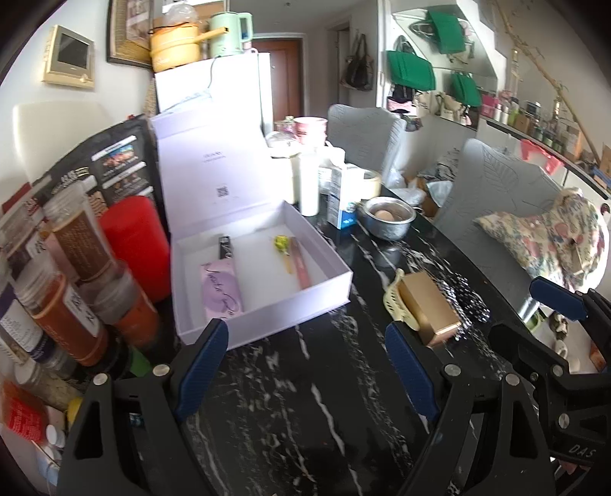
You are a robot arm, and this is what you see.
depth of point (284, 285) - 13.7 inches
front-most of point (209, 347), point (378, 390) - point (209, 347)
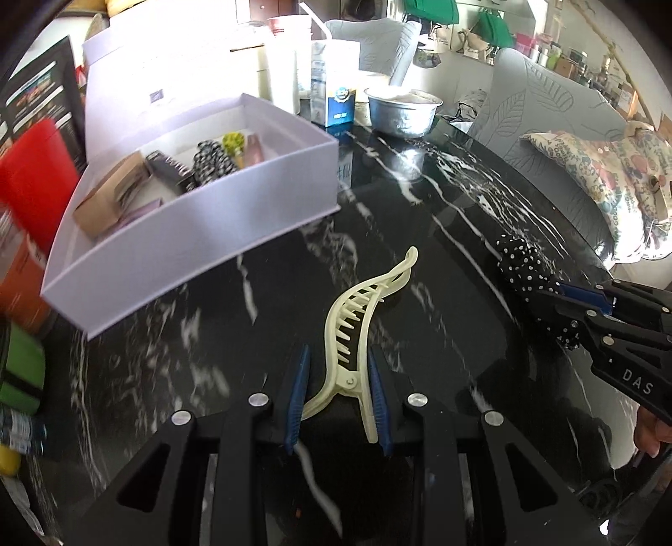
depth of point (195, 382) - 4.7 inches
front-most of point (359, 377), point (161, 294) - point (359, 377)
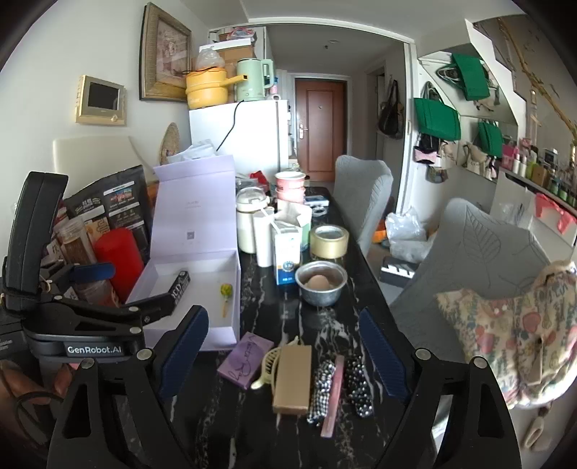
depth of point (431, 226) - 76.2 inches
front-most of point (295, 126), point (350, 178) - point (350, 178)
